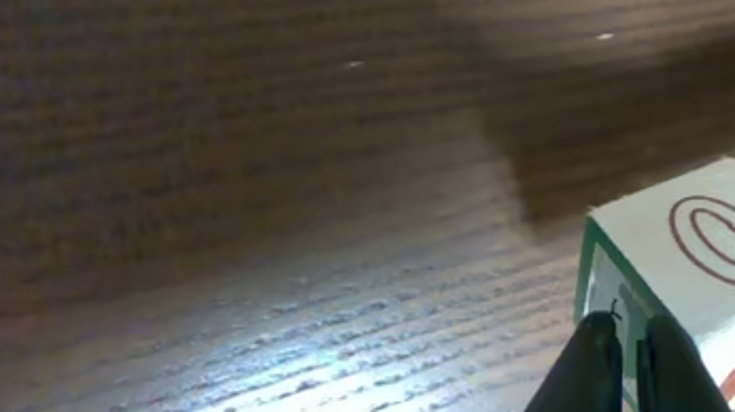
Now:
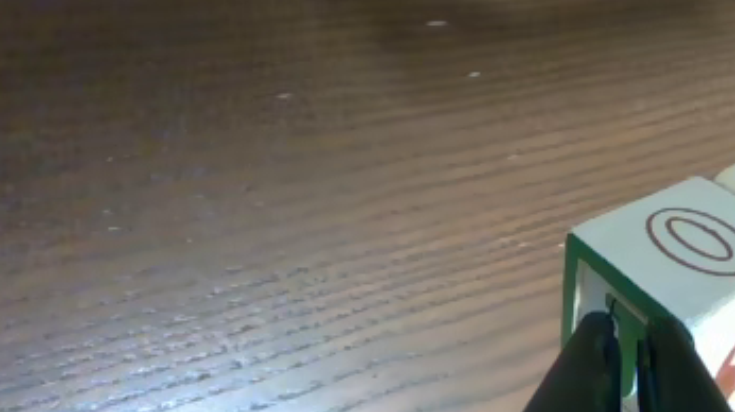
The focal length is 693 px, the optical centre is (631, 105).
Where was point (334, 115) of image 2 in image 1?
[422, 90]
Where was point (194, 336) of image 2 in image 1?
[234, 396]
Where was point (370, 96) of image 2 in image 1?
[470, 63]
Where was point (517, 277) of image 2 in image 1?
hidden
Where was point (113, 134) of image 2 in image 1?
[116, 116]
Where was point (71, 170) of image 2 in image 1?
[55, 169]
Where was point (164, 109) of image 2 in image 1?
[188, 79]
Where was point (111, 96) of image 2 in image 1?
[111, 60]
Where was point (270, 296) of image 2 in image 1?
[337, 338]
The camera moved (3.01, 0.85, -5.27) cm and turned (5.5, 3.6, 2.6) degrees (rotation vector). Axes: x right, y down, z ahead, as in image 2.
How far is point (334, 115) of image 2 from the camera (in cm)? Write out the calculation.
In image 1: (422, 90)
Lens distortion: small
Corrected for the turn = (422, 90) rotated by (-5.5, -3.6, -2.6) degrees = (374, 168)
Parallax in y = 168 - 115 = 53 px
Pixels from centre = 168 - 105 = 63 px
Depth = (focal length * move down - pixels from centre * move ahead) / parallax = (693 * 0.85 - 63 * (-5.27)) / 53 = (589.05 - (-332.01)) / 53 = 921.06 / 53 = 17.4 cm
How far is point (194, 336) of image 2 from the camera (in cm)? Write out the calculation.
In image 1: (234, 396)
Lens distortion: small
Corrected for the turn = (234, 396) rotated by (-5.5, -3.6, -2.6) degrees = (169, 512)
Parallax in y = 512 - 336 = 176 px
Pixels from centre = 512 - 105 = 407 px
Depth = (focal length * move down - pixels from centre * move ahead) / parallax = (693 * 0.85 - 407 * (-5.27)) / 176 = (589.05 - (-2144.89)) / 176 = 2733.94 / 176 = 15.5 cm
